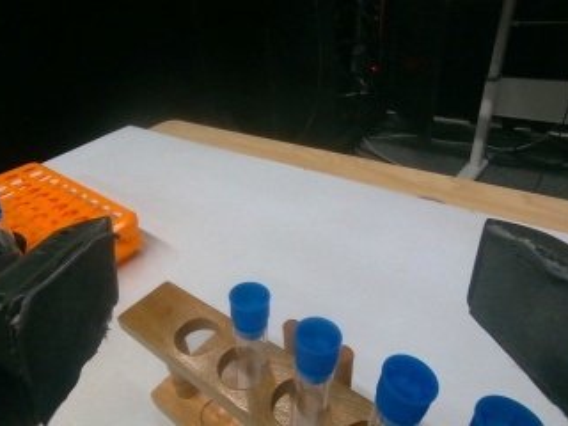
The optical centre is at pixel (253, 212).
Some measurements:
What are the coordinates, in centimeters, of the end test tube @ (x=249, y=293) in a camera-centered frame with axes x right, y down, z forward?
(-0.1, 3.2, 15.4)
